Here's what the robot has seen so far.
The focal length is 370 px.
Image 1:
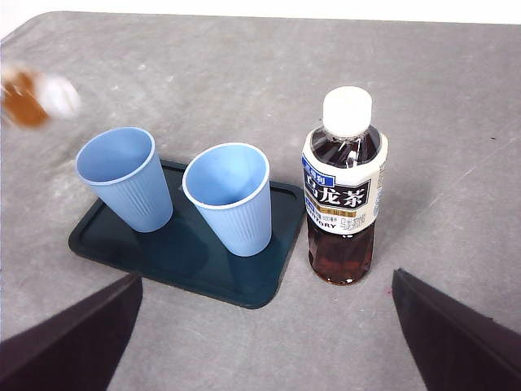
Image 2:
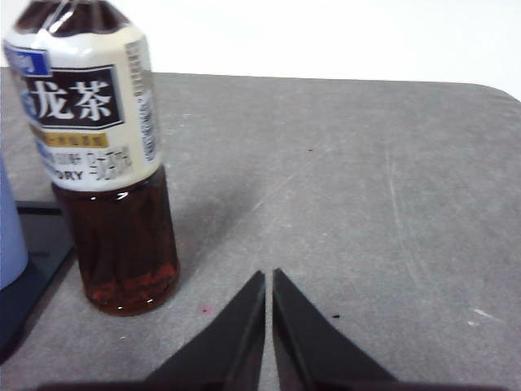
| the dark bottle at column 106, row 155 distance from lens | 0.18 meters |
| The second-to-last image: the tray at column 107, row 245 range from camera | 0.44 meters |
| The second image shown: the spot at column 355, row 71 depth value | 0.67 meters |
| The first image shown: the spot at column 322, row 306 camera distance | 0.36 meters |
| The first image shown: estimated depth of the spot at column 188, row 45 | 0.71 meters |
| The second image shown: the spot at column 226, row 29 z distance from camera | 0.63 meters |
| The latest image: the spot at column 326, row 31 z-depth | 0.63 meters |
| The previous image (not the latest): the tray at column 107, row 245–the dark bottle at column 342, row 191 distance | 0.31 meters |
